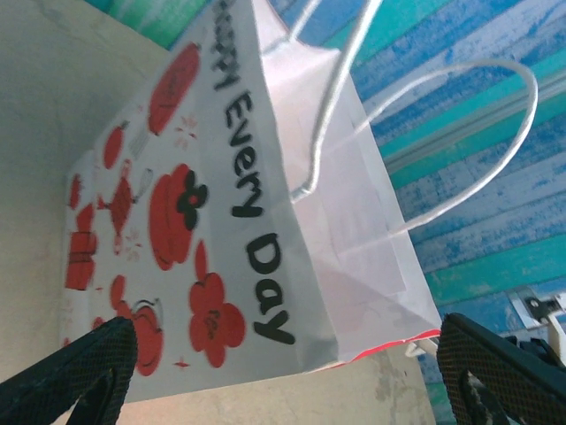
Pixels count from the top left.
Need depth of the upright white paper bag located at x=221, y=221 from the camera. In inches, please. Approximately 6.2 in
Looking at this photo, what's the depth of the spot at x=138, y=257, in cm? Approximately 20.8 cm
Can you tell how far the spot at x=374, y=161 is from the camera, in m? Approximately 0.235 m
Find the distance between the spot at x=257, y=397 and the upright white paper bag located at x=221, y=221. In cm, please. Approximately 32.8 cm
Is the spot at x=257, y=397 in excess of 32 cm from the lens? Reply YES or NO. YES
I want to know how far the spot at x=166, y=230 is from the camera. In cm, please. Approximately 18.9 cm
